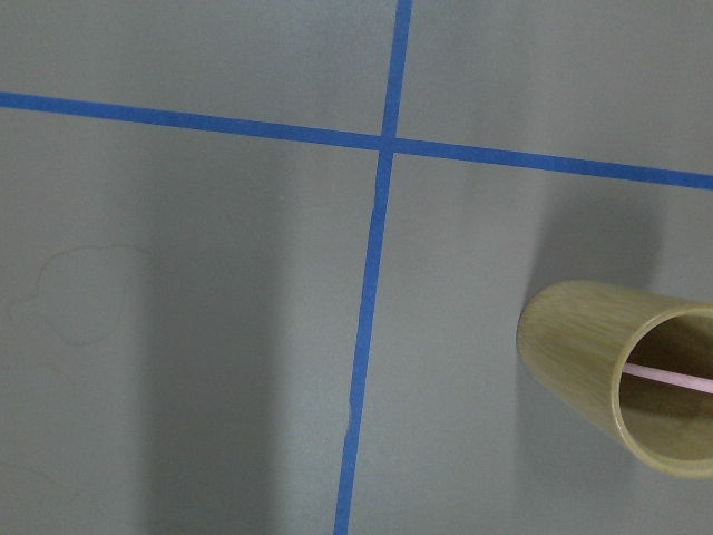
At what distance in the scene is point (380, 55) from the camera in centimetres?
34.4

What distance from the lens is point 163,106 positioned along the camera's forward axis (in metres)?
0.34

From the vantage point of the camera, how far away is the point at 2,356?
354 millimetres

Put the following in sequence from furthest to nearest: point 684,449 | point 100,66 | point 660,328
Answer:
1. point 100,66
2. point 660,328
3. point 684,449

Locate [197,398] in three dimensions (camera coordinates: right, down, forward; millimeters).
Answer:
(-111, 92, 358)

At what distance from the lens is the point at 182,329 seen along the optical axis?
1.162ft

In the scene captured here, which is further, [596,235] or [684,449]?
[596,235]

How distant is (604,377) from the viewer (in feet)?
0.79

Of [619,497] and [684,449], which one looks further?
[619,497]

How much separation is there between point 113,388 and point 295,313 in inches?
5.39

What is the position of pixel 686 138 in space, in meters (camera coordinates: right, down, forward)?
(0.225, -0.087, 0.352)

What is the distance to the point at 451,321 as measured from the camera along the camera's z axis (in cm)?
35.7

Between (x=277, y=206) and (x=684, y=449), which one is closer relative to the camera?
(x=684, y=449)

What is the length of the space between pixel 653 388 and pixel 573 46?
0.23 metres

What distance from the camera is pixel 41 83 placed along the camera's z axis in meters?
0.34

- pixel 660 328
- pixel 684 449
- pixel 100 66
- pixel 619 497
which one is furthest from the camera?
pixel 619 497

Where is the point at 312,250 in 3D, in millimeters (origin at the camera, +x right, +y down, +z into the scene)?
(-31, -11, 352)

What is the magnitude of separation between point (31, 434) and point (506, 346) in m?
0.34

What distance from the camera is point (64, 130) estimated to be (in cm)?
34.4

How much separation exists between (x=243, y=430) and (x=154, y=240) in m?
0.14

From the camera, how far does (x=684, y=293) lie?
358 mm

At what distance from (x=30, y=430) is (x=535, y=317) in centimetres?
35.3

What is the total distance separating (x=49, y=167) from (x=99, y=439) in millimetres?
190
